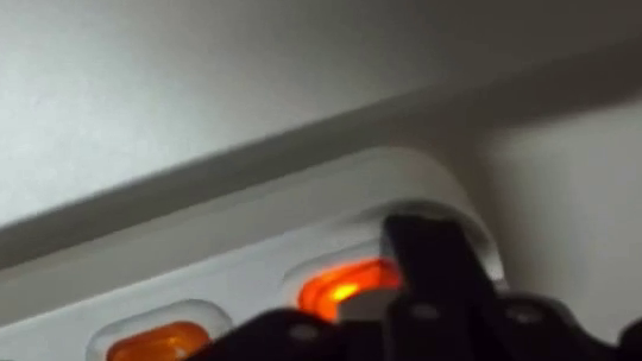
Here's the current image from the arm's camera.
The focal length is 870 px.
(1) Which has the larger depth value, the surface at (384, 202) or the surface at (233, 349)?
Solution: the surface at (384, 202)
(2) Give me the range from the camera to the surface at (373, 358). Measure in centimetres.
Solution: about 12.6 cm
(3) How far is the end switch near (344, 289) from where the picture was taken in centimetres?
Solution: about 17.8 cm
(4) Checking: how far is the surface at (176, 106) from my camera right now in centimetres?
Solution: about 19.0 cm
(5) From where this photo was taken, how far away is the surface at (20, 26) in centimetres?
Solution: about 17.9 cm
